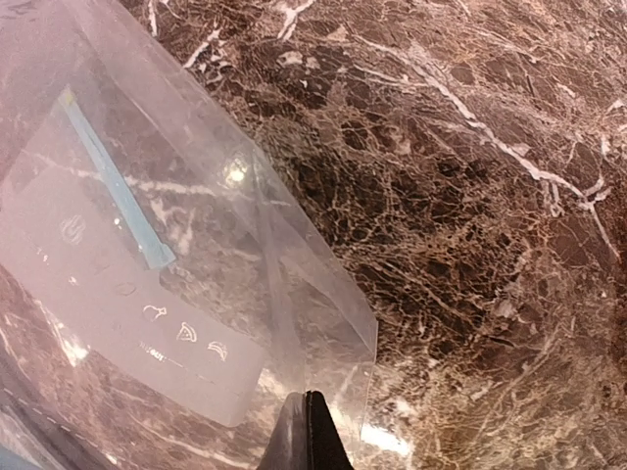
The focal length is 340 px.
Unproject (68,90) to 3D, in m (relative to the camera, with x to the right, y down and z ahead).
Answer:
(-0.195, -0.120, 0.211)

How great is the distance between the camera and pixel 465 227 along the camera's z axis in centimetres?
17.2

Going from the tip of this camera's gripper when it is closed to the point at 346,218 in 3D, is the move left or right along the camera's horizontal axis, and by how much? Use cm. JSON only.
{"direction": "right", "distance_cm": 2.2}

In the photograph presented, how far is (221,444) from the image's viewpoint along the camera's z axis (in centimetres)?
17.5

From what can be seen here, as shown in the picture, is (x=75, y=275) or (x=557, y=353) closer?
(x=557, y=353)

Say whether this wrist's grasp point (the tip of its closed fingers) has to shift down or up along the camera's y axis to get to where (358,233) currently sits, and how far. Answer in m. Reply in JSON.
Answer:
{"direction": "up", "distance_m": 0.053}

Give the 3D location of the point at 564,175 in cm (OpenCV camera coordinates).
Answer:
(16.2, -3.7, 16.4)

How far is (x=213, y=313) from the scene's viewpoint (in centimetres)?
18.2

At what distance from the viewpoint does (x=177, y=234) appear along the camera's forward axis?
0.189 meters

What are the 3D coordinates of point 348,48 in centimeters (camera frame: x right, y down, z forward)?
(2.8, -12.1, 19.3)

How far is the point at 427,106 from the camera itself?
0.182m

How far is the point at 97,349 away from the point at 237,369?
0.320 ft

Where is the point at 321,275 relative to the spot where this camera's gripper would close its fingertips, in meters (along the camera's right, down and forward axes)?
(0.009, -0.031, 0.082)

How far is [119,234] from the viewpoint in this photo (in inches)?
7.49

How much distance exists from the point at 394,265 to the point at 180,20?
0.796 feet

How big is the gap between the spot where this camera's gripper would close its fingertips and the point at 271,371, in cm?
8.4

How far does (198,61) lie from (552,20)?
272mm

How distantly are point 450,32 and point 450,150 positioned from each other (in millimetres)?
89

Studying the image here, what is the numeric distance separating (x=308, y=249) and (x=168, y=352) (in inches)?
4.08

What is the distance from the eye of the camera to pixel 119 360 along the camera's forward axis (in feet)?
0.592

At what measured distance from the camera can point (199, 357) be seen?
179 mm

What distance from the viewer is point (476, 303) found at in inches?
6.60

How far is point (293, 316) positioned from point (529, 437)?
0.562 feet
